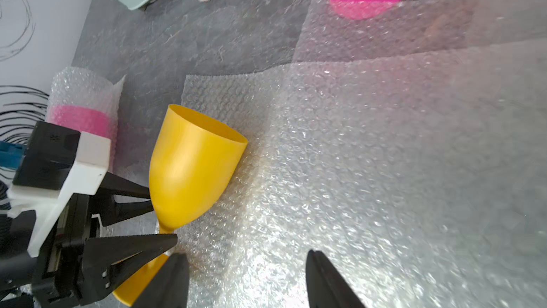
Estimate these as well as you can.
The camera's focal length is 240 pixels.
Q1. What lateral correction lines the TCP up with the bubble wrap tube?
A1. 0.267 metres left.

